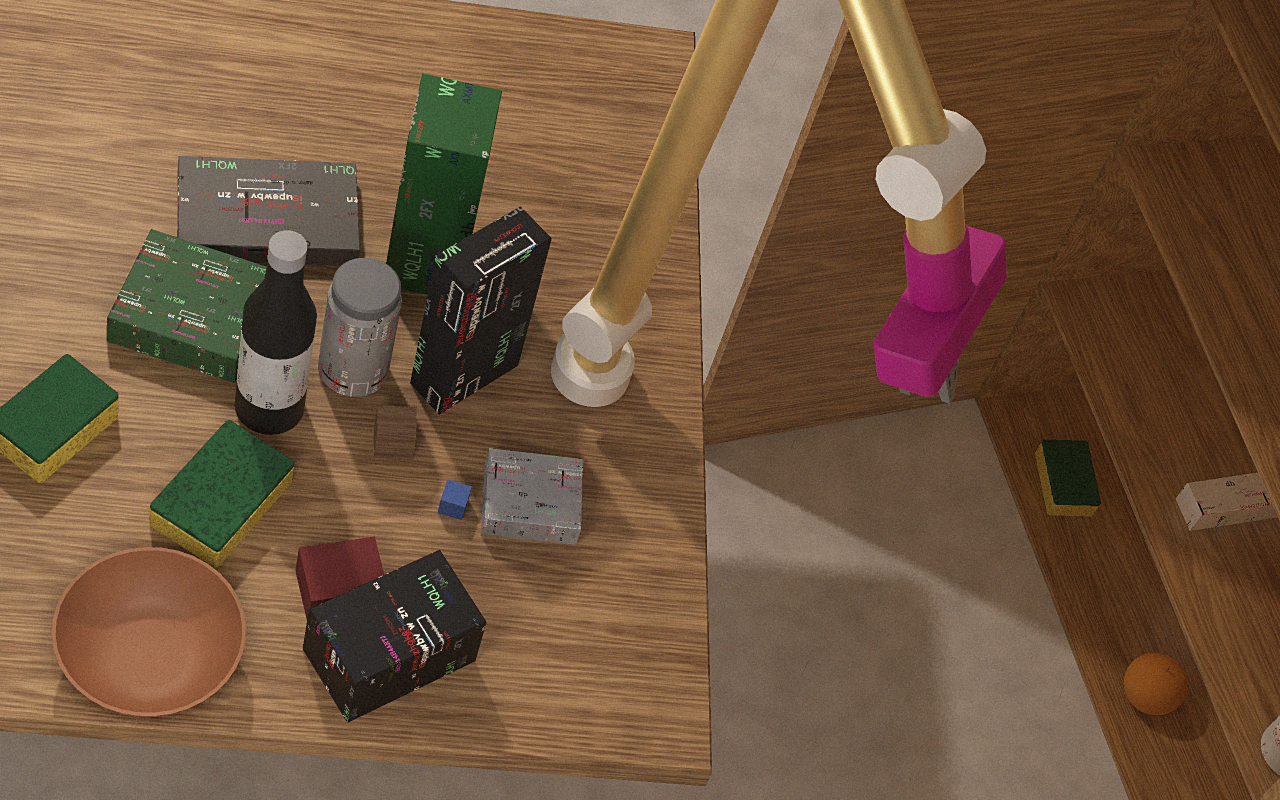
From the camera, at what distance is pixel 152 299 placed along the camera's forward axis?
2062 mm

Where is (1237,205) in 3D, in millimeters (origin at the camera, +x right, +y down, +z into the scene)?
(664, -216, 2654)

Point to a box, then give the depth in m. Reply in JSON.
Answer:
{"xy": [479, 309], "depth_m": 1.990}

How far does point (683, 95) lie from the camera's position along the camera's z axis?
180.1cm

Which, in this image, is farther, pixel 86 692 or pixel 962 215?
pixel 86 692

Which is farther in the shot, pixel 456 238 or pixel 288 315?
pixel 456 238

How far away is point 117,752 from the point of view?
8.535 ft

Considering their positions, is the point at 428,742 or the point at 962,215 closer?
the point at 962,215

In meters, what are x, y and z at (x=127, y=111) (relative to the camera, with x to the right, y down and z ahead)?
(-0.476, -0.268, 2.216)

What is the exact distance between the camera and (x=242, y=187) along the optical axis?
216.2 centimetres

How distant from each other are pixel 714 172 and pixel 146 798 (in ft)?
3.825

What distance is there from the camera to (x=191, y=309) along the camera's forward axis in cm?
206.4

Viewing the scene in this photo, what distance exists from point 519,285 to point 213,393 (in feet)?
0.943

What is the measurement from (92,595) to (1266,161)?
145.6 centimetres

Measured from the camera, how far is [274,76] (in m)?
2.273

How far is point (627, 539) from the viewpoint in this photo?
2064 millimetres

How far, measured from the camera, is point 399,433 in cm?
203.9

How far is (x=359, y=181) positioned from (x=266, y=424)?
0.296 m
